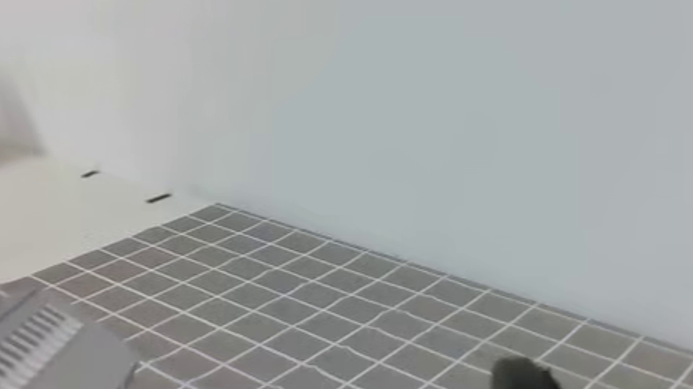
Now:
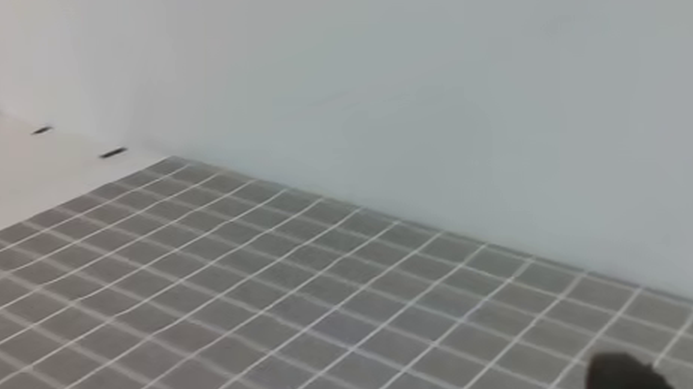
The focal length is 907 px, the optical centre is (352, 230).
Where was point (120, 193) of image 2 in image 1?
[164, 237]
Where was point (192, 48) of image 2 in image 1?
[243, 95]
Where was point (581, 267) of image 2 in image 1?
[637, 330]
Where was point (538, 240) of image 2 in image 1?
[592, 300]
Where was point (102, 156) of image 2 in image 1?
[149, 200]
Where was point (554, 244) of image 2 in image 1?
[609, 305]
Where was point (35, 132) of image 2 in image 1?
[84, 175]
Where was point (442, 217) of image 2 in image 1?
[491, 273]
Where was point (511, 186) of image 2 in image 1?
[565, 243]
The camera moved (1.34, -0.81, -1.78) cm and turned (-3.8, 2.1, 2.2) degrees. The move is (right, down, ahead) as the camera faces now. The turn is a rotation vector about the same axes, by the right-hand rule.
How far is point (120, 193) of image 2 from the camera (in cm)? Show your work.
Same point in image 1: (164, 237)
Lens distortion: small
Without the rotation = (164, 237) rotated by (3.8, -2.1, -2.2) degrees = (128, 185)
Parallax in x = 128 − 120 = 8 px, too small to triangulate
Estimated depth ≈ 97.7 cm
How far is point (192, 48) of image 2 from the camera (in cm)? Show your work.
Same point in image 1: (243, 95)
Lens distortion: small
Without the rotation = (243, 95) rotated by (3.8, -2.1, -2.2) degrees = (201, 37)
Parallax in y = 37 − 48 = -11 px
Pixels from centre = 37 − 230 = -193 px
Depth = (focal length × move down − pixels from centre × move ahead) ÷ parallax = (907 × (-0.81) − (-193) × (-1.78)) ÷ (-11) = (-734.67 − 343.54) ÷ (-11) = -1078.21 ÷ (-11) = 98.0 cm
